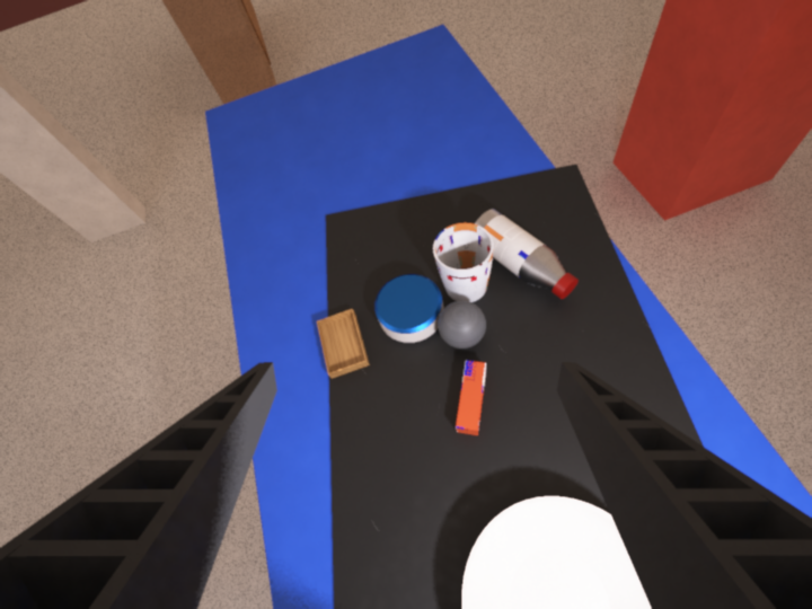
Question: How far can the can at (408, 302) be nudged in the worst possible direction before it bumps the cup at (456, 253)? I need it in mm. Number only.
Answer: 9

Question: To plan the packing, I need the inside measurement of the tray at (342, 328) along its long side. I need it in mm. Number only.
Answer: 76

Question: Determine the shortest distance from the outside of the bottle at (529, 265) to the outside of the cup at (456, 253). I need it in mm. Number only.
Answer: 17

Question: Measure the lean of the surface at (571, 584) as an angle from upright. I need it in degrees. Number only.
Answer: 90

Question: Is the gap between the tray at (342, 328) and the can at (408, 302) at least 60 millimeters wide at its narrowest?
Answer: no

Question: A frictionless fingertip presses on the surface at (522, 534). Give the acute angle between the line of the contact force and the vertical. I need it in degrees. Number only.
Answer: 35

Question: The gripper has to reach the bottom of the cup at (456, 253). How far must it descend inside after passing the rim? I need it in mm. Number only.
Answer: 83

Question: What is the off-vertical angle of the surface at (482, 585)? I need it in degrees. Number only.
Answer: 46

